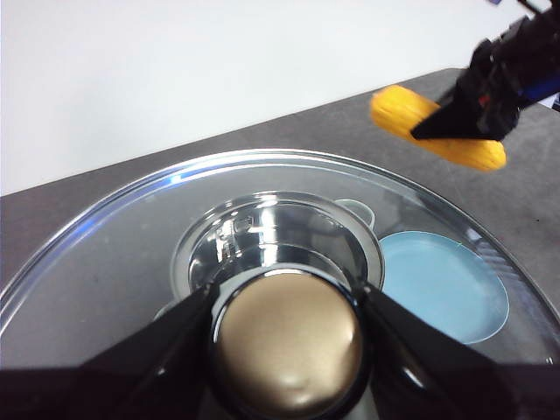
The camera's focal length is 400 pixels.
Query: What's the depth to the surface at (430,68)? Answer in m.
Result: Its depth is about 1.111 metres.
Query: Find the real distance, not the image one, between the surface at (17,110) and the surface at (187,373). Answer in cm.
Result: Around 74.2 centimetres, point to point.
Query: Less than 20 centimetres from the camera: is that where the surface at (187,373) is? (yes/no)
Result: Yes.
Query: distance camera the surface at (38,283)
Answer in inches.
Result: About 6.9 inches.
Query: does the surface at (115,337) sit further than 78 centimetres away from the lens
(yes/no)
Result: No.
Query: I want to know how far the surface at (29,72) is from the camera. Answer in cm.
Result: 64.4 centimetres or so.
